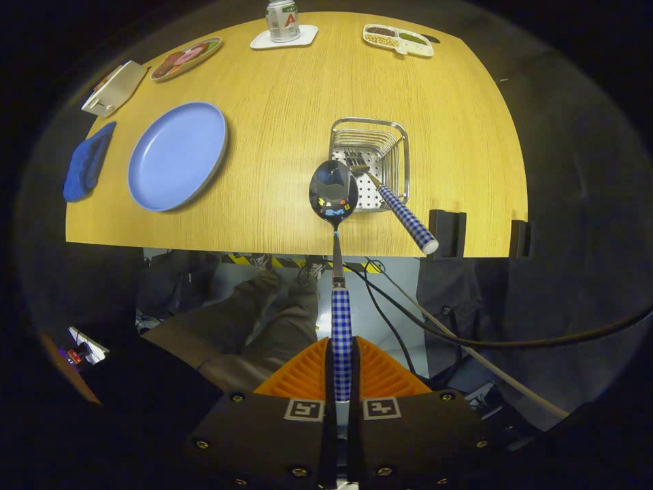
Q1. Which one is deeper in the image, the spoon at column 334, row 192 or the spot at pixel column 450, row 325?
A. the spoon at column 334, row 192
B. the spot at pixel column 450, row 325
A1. B.

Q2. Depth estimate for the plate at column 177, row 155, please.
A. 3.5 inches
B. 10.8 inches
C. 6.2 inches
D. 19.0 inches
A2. B.

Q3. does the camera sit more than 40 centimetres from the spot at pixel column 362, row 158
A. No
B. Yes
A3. A.

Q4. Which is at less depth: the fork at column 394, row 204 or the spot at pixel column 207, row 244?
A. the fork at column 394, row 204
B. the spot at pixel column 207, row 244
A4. A.

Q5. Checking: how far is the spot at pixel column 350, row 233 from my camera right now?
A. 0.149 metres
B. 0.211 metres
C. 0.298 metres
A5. C.

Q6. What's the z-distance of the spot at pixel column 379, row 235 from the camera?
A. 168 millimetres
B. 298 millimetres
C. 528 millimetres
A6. B.

